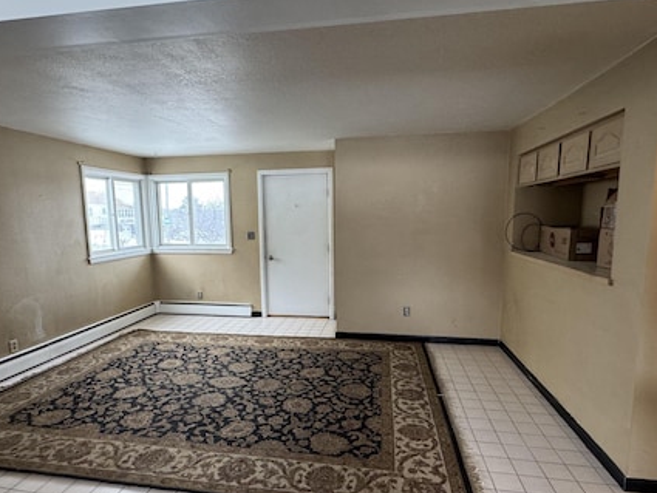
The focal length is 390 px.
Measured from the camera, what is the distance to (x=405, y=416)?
271cm

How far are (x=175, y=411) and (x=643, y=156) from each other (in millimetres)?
3185

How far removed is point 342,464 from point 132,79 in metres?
2.57

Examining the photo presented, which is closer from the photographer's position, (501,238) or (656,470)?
(656,470)

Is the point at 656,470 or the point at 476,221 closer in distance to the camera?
the point at 656,470

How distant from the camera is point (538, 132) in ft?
11.0

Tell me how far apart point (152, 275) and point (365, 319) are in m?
3.28

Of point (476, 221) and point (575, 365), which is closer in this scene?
point (575, 365)

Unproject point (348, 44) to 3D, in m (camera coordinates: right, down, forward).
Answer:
(0.09, -0.96, 1.95)

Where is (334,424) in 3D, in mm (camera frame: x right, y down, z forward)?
(34, 1209, 2602)

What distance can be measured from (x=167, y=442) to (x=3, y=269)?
2397 mm

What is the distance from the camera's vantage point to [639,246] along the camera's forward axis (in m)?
2.05

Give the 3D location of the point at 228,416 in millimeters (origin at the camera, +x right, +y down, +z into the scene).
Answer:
(-714, 1204, 2678)

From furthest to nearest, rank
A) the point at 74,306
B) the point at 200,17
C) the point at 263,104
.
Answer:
the point at 74,306 > the point at 263,104 > the point at 200,17

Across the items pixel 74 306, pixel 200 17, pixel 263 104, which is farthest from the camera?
pixel 74 306

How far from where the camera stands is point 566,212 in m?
3.75

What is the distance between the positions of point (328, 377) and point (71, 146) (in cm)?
370

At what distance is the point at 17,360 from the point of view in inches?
135

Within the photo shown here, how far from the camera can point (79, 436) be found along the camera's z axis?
2.41 meters

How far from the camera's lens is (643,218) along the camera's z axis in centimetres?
202

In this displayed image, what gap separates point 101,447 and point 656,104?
352cm

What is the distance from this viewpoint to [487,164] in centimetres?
413

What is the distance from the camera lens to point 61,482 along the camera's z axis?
202 centimetres
